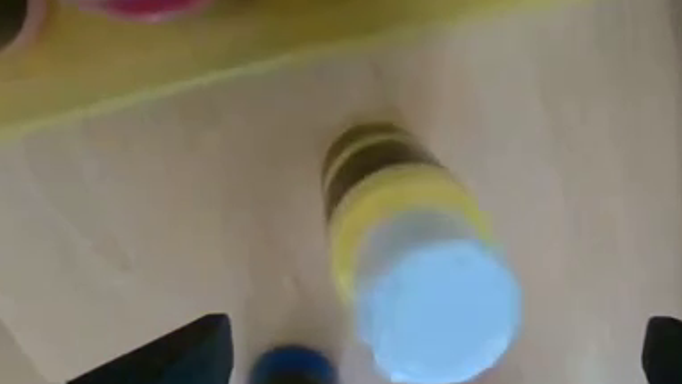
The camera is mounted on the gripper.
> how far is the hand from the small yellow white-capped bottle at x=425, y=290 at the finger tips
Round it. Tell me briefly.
The small yellow white-capped bottle at x=425, y=290 sits 2cm from the gripper's fingertips.
